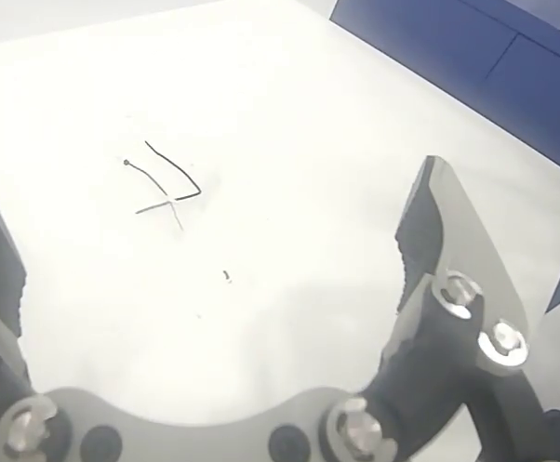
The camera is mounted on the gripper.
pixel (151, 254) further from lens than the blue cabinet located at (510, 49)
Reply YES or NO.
NO

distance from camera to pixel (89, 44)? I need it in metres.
0.501

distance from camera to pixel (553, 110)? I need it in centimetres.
69.8

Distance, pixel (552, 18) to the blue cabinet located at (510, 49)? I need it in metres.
0.076

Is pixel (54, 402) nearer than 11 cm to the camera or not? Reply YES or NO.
YES

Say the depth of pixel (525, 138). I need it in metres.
0.742

